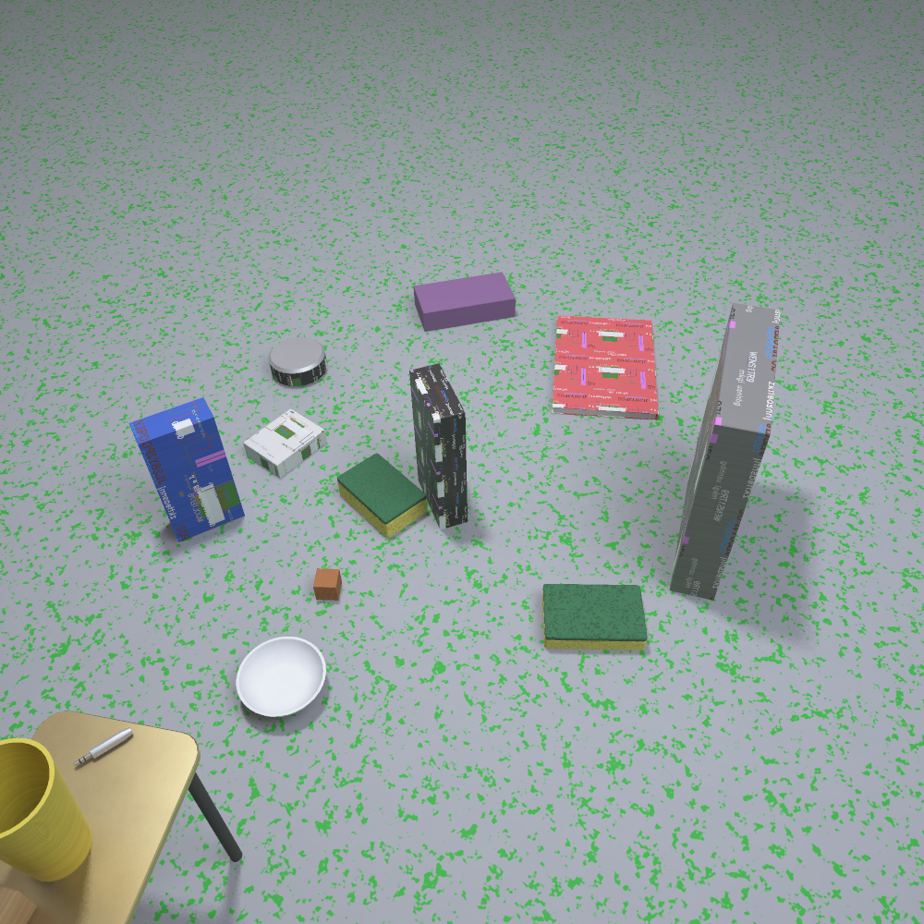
Query: Is the gap between the camera and the box located at x=440, y=444 smaller than 77 centimetres? True or false?
Result: False
Query: How far back from the lens is the bowl located at x=281, y=676, in cm?
Result: Roughly 93.4 centimetres from the viewpoint.
Query: What's the z-distance of the cube located at x=327, y=584 from the camera, in cm?
Result: I'd estimate 99.1 centimetres.
Query: For the spot at x=723, y=588 and the spot at x=704, y=225, which is farther from the camera?
Result: The spot at x=704, y=225 sits farther back.
Query: Tell me the distance from the viewpoint to the spot at x=477, y=209. Use cm.
Result: Depth: 162.3 centimetres.
Query: Which lies at a shorter distance from the camera: the spot at x=81, y=878 or the spot at x=178, y=541?
Result: The spot at x=81, y=878 is closest.
Query: Who is nearer to the camera, the spot at x=132, y=109 or the spot at x=619, y=387?
Result: Going with the spot at x=619, y=387.
